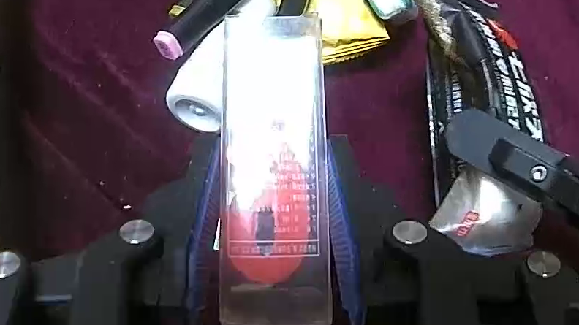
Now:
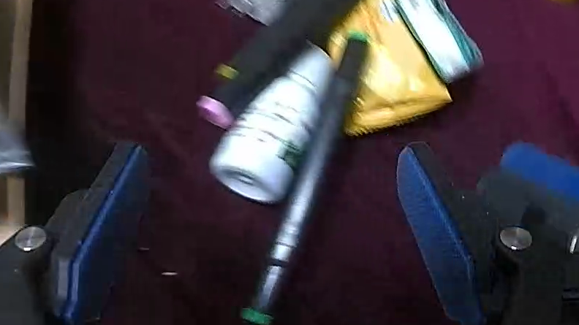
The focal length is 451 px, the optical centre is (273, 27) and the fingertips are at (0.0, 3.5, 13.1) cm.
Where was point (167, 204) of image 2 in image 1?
[118, 134]
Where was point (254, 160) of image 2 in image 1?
[206, 91]
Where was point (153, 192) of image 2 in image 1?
[106, 123]
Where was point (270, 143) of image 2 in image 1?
[218, 76]
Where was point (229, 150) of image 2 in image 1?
[179, 83]
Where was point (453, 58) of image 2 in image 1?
[391, 1]
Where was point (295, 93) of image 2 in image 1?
[241, 30]
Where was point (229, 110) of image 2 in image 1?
[181, 45]
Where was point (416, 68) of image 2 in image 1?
[355, 9]
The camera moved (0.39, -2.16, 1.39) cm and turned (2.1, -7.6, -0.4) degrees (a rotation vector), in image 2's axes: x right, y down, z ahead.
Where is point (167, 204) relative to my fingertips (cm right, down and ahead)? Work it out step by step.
Same point in image 1: (118, 134)
Lens distortion: too large to triangulate
Depth ≈ 19.0 cm
Right of the camera ≈ -4.8 cm
Down from the camera ≈ 8.0 cm
Offset = (right, down, depth) − fingertips = (-4.8, 8.0, 19.0) − (0.0, 3.5, 13.1) = (-4.8, 4.5, 5.9) cm
Between the fingers? no
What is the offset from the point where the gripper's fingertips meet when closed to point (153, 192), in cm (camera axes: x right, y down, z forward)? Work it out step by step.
Same point in image 1: (106, 123)
Lens distortion: too large to triangulate
Depth ≈ 19.2 cm
Right of the camera ≈ -5.5 cm
Down from the camera ≈ 7.6 cm
Offset = (right, down, depth) − fingertips = (-5.5, 7.6, 19.2) − (0.0, 3.5, 13.1) = (-5.5, 4.1, 6.1) cm
Between the fingers? no
